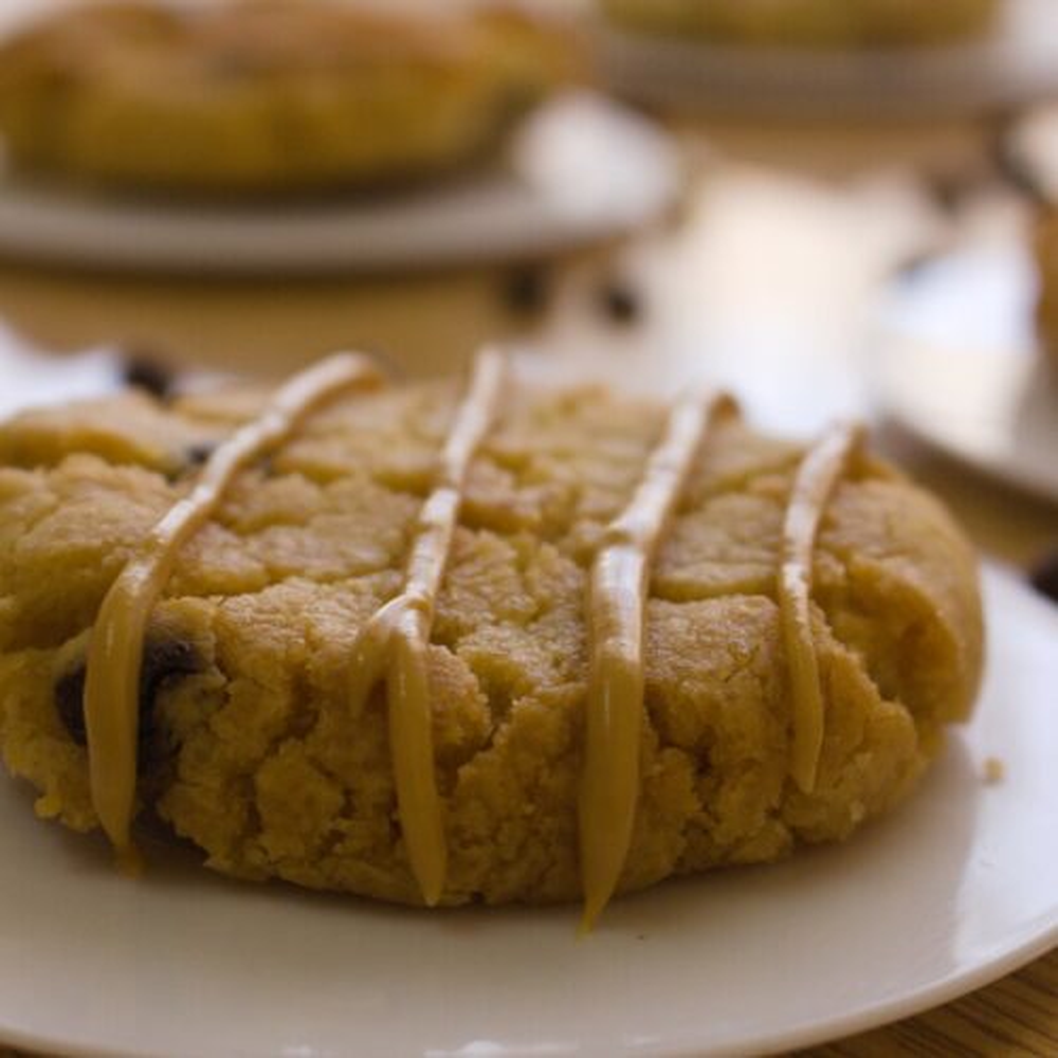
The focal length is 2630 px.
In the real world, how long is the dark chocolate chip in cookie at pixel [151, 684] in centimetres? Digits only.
1
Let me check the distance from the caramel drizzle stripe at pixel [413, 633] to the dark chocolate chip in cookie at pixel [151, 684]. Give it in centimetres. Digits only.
2
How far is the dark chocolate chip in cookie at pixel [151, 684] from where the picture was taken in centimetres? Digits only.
20
